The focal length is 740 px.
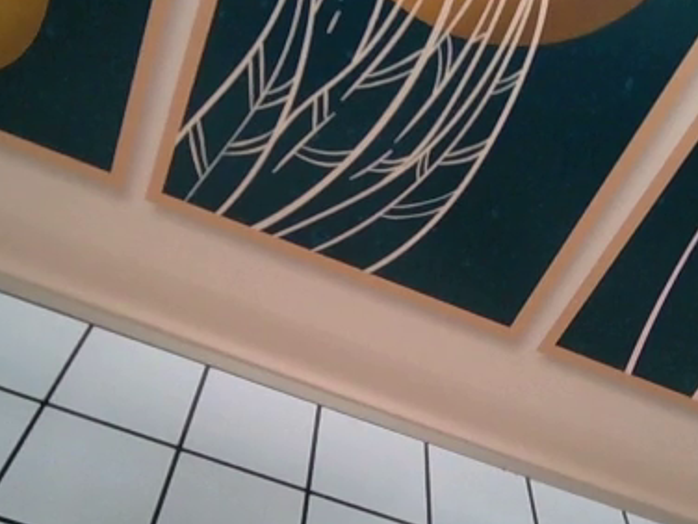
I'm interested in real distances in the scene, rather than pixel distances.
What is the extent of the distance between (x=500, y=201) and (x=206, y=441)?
286 mm

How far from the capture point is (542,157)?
1.807ft

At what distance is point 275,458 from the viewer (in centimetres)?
54.7

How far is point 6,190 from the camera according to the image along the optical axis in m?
0.59

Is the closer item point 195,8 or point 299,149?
point 195,8

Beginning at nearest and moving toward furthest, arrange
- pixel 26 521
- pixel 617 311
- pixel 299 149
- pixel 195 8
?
pixel 26 521
pixel 195 8
pixel 299 149
pixel 617 311

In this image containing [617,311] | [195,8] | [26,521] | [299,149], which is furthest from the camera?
[617,311]

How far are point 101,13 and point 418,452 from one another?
1.372 ft

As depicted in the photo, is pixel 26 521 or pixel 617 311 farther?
pixel 617 311

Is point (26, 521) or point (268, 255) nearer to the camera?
point (26, 521)

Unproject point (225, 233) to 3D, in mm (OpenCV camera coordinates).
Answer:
(-100, -22, 594)

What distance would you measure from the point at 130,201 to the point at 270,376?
0.605 feet

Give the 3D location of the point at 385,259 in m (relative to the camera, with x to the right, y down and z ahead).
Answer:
(0.029, -0.001, 0.598)

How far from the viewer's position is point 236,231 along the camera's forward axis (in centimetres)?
59.4

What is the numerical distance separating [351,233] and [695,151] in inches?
10.21

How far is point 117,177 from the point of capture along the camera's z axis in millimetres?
576

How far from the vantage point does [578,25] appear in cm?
50.6

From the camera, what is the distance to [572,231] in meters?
0.58

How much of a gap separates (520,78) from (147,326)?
35.5 cm

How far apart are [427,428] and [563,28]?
1.127 ft

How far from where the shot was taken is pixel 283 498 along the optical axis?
0.52m

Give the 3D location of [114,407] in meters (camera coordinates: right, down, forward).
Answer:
(-0.172, 0.107, 0.528)

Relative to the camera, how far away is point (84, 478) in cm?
46.7
